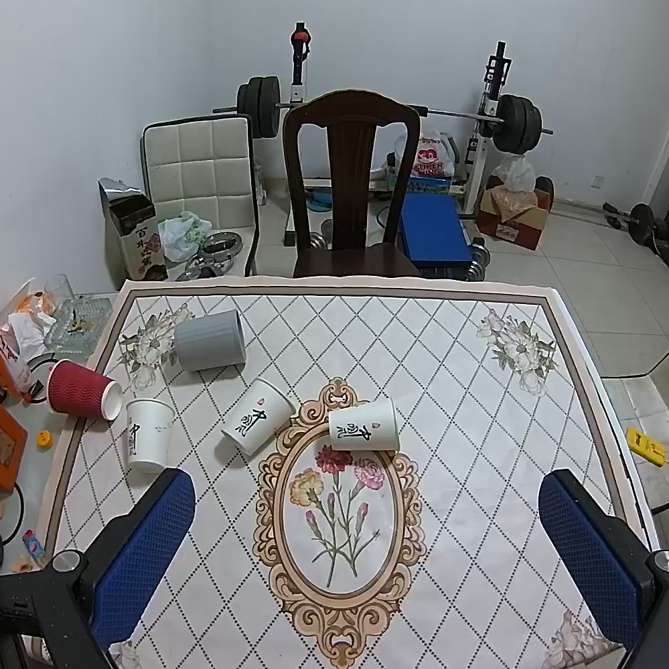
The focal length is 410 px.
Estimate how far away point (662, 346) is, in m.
1.822
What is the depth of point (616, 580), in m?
0.068
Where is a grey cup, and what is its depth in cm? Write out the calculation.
Pixel: (207, 341)
Edge pixels: (205, 316), (213, 367)
Apparent size = √((213 − 205)² + (367 − 316)²) = 52 px
True size ≈ 7.9 cm
Depth = focal length × true size / apparent size = 410 × 7.9 / 52 = 62.3 cm
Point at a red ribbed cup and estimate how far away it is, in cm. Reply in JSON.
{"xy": [77, 390], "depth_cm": 51.1}
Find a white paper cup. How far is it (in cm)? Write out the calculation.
Pixel: (367, 426)
Edge pixels: (329, 426), (397, 424)
Apparent size = √((397 − 329)² + (426 − 424)²) = 68 px
True size ≈ 8.8 cm
Depth = focal length × true size / apparent size = 410 × 8.8 / 68 = 53.1 cm
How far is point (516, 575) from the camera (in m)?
0.459
